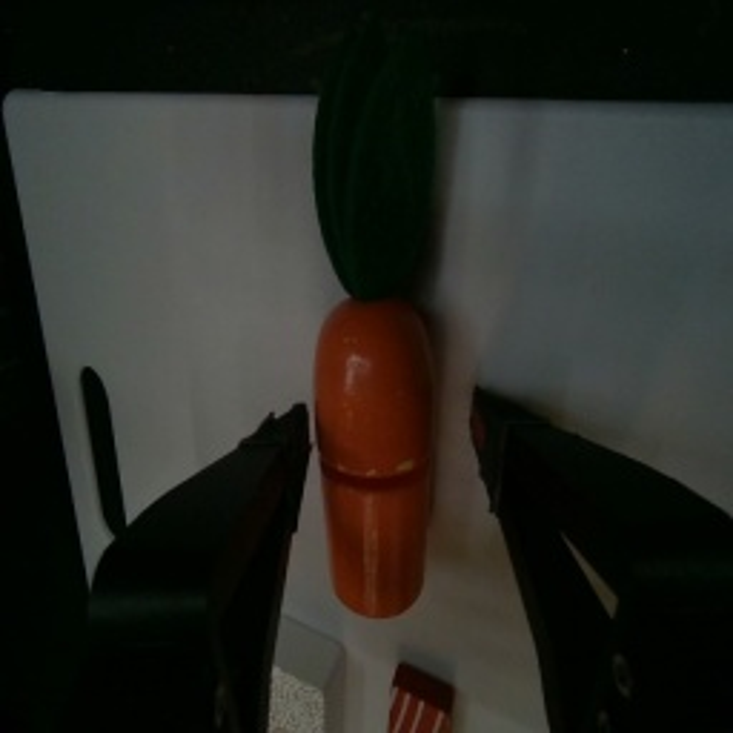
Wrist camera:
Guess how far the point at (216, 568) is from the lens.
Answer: Somewhere near 72 mm.
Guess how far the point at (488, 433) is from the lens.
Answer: Somewhere near 130 mm.
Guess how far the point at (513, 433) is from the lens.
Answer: Somewhere near 113 mm.
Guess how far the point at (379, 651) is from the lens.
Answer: Somewhere near 194 mm.
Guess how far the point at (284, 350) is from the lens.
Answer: Somewhere near 170 mm.
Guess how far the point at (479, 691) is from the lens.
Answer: Somewhere near 176 mm.
